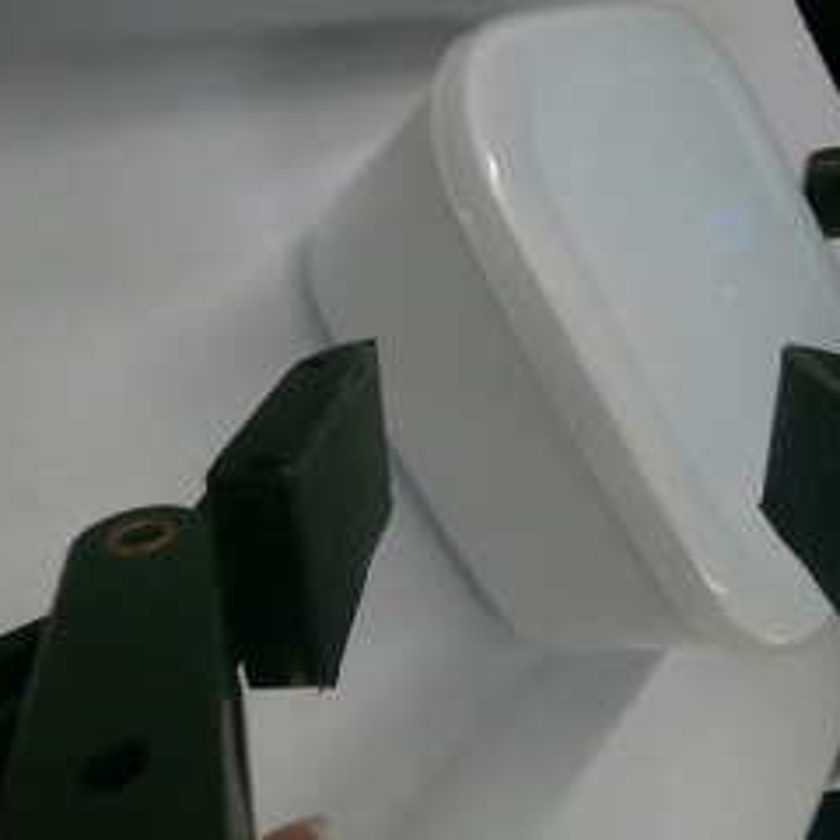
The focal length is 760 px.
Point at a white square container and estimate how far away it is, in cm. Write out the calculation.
Position in the image: (572, 253)
Endpoints: (456, 45), (760, 653)
Size in the image = √((760 - 456)² + (653 - 45)²) = 680 px
Physical size ≈ 12.0 cm
Distance from the camera = focal length × physical size / size in the image = 760 × 12.0 / 680 = 13.4 cm
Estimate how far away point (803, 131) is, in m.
0.401
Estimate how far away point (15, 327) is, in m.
0.122
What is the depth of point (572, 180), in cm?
13.6
